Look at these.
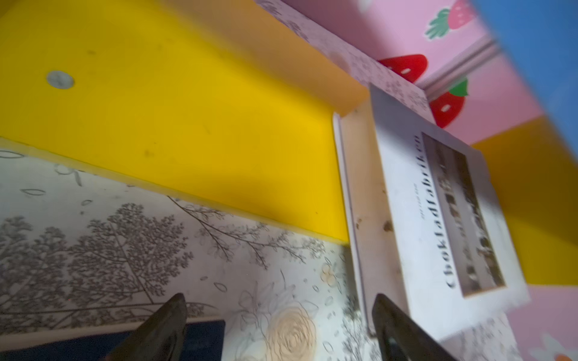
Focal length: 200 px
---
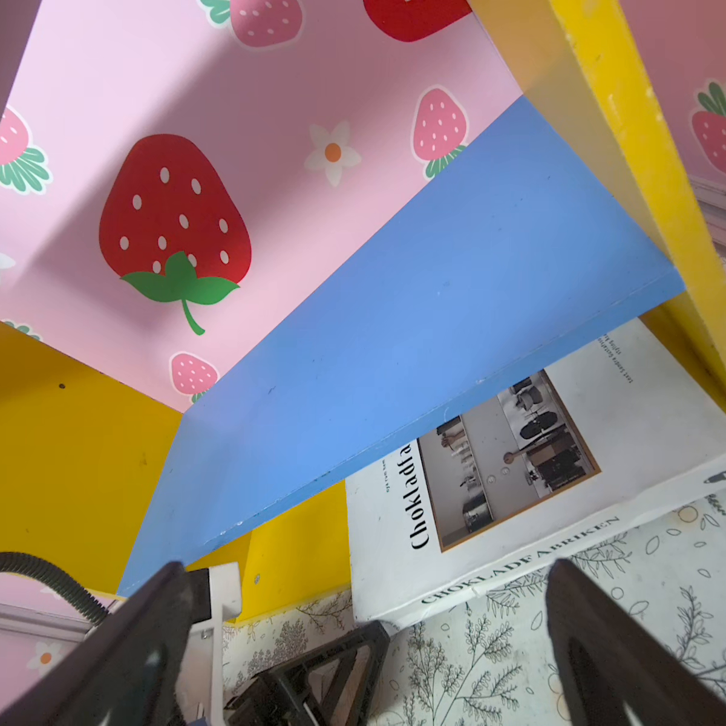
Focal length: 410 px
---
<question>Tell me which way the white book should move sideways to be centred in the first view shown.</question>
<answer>Left.</answer>
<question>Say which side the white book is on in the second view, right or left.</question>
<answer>Right.</answer>
